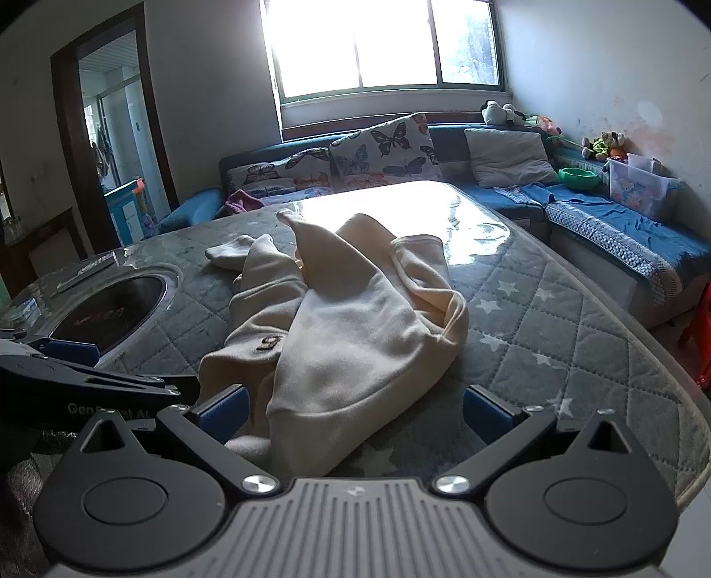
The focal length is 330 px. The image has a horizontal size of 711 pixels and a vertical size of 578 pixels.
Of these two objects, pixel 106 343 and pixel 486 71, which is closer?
pixel 106 343

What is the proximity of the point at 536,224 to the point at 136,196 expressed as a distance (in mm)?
3378

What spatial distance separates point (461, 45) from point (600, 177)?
1.677 meters

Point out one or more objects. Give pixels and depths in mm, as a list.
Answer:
- curved bench (591, 355): 194 mm

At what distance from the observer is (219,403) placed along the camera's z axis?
0.099m

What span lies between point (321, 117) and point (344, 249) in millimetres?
2377

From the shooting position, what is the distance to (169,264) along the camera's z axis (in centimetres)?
45.5

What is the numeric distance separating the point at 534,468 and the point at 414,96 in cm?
276.9

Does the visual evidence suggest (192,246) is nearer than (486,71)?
Yes

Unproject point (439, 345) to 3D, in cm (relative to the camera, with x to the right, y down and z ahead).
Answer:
(5.0, 2.2, 19.3)

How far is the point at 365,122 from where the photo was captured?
200.4 cm

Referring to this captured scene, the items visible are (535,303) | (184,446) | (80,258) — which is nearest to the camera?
(184,446)

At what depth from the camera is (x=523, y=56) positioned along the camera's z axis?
5.923 feet

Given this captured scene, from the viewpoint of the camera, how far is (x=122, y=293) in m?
0.404

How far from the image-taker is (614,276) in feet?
3.396

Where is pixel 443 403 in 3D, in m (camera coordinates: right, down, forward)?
(0.052, 0.057, 0.188)

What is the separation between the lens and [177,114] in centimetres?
151.1

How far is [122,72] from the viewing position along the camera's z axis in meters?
2.236
